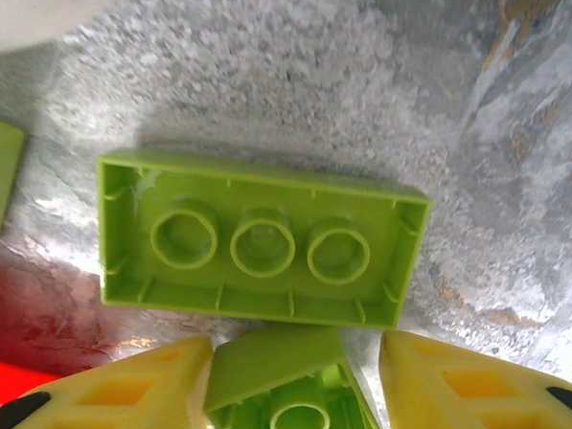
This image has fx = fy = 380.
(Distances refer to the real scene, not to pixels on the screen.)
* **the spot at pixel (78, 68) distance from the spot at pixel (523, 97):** 9.4 centimeters
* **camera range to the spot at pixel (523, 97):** 8.0 centimeters
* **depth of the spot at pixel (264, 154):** 8.2 centimeters
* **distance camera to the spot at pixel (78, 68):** 7.4 centimeters
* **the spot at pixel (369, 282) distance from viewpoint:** 8.6 centimeters
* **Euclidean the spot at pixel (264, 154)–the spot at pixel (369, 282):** 3.8 centimeters
